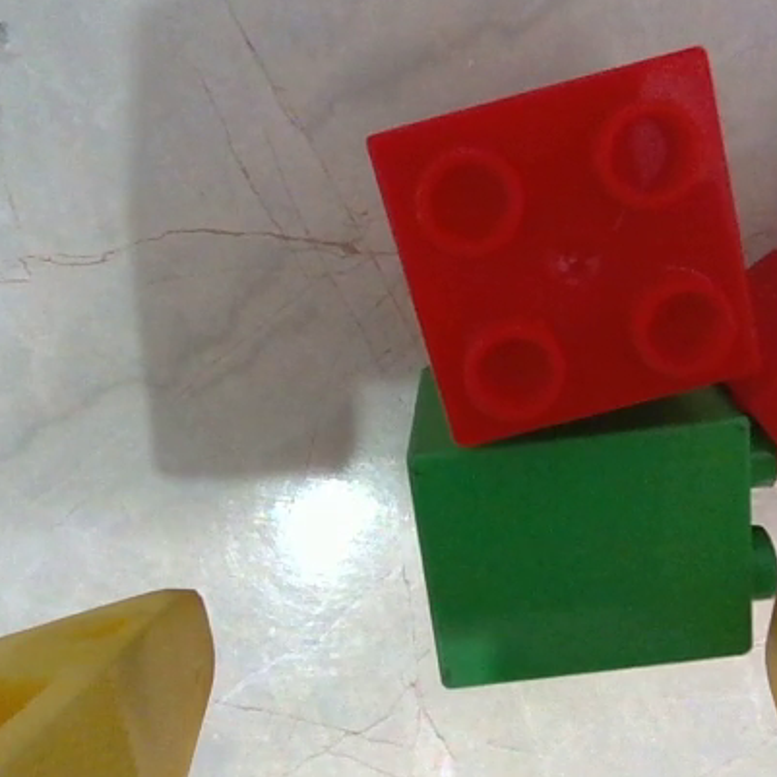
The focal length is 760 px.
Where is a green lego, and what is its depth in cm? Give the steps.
Location: (593, 543)
Opposite edges: (419, 531), (748, 493)
Span in pixels = sqrt((748 - 419)**2 + (531 - 493)**2) = 331 px
True span ~ 3.7 cm
Distance = focal length * true span / span in pixels = 760 * 3.7 / 331 = 8.5 cm
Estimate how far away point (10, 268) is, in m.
0.108
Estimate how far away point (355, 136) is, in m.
0.104
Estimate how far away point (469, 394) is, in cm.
7.1
